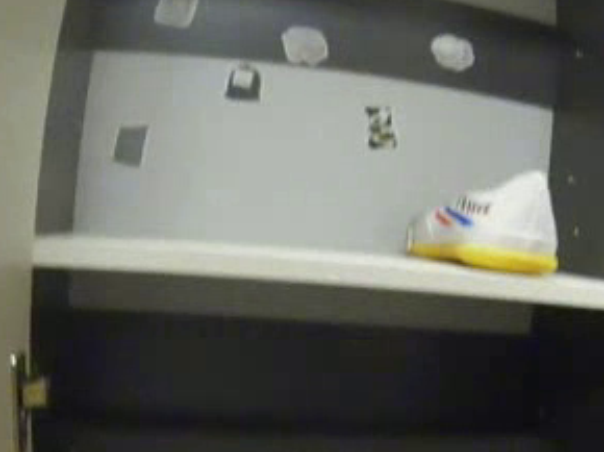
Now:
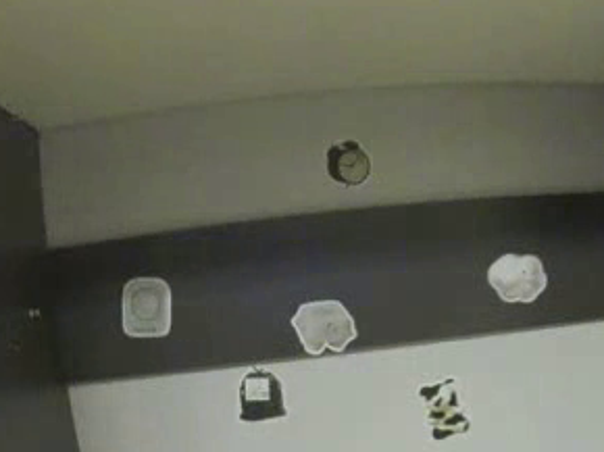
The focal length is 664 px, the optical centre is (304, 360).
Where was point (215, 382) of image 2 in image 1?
[212, 67]
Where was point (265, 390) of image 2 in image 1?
[249, 80]
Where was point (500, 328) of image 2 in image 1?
[434, 81]
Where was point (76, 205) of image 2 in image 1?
out of view
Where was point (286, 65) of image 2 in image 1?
out of view
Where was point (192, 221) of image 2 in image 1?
out of view
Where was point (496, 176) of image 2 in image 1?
out of view
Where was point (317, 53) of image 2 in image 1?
out of view
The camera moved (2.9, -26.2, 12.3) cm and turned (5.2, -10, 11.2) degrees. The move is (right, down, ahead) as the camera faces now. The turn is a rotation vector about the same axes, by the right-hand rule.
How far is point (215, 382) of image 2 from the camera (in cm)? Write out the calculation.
Same point in image 1: (212, 67)
Lens distortion: too large to triangulate
Estimated depth ≈ 48.5 cm
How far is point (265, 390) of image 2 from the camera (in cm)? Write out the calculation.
Same point in image 1: (249, 80)
Lens distortion: too large to triangulate
Estimated depth ≈ 48.7 cm
